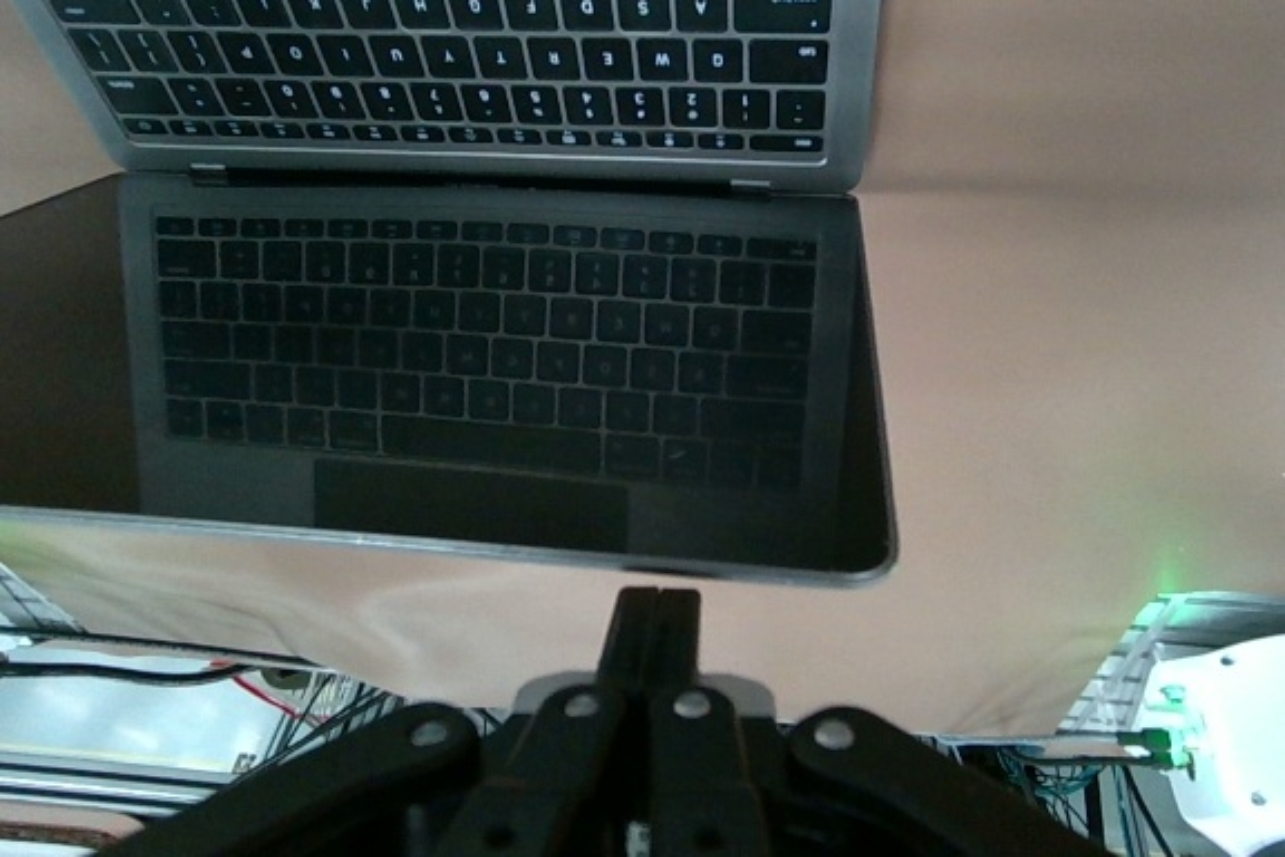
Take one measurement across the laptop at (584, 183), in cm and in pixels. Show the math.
Actual size ≈ 29.4 cm
Edge pixels: (103, 183), (853, 183)
Apparent size = 853 - 103 = 750 px
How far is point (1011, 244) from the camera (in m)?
0.34
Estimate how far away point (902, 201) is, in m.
0.34
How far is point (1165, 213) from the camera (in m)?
0.33
